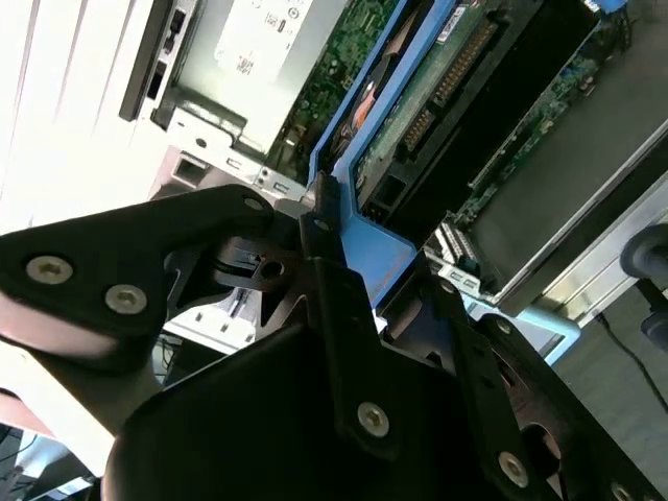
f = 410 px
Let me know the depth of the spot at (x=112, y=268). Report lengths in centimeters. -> 7.2
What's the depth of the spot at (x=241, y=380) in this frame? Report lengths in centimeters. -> 6.8
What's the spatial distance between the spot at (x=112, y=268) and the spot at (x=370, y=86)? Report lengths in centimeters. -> 16.4
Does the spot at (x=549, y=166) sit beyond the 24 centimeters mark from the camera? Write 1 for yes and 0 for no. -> 1
